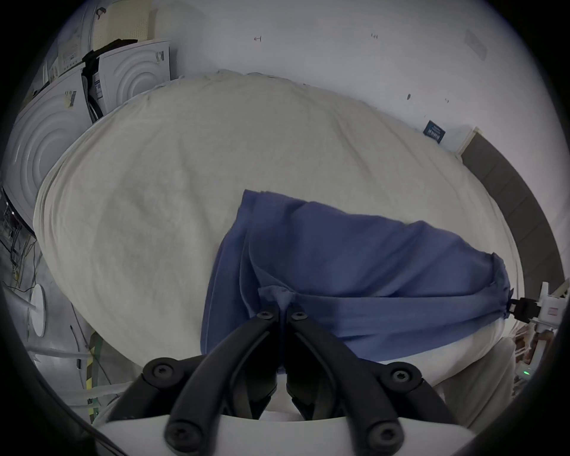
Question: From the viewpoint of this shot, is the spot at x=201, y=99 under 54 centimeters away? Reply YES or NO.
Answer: YES

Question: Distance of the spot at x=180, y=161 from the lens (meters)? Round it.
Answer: 0.18 meters.

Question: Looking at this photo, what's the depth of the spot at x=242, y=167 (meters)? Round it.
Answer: About 0.19 meters from the camera.

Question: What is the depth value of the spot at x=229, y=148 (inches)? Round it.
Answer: Approximately 8 inches.

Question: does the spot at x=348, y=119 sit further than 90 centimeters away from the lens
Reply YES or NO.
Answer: NO

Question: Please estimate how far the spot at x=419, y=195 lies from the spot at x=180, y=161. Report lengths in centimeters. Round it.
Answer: roughly 39 centimeters

